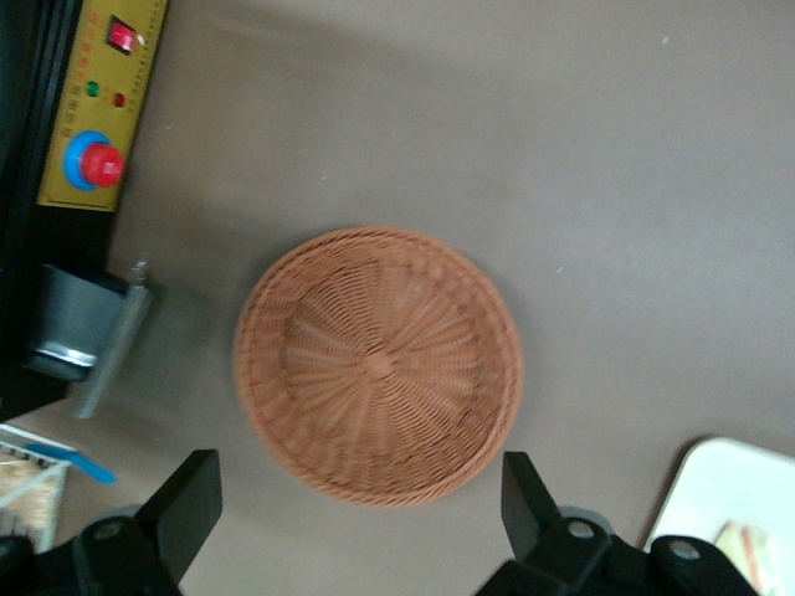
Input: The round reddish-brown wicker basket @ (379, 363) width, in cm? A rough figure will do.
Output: 29
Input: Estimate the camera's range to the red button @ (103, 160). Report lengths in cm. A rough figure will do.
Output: 46
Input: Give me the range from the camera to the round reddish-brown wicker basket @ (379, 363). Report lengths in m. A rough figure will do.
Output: 0.52
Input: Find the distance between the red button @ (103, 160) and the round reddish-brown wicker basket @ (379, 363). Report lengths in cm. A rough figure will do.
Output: 34
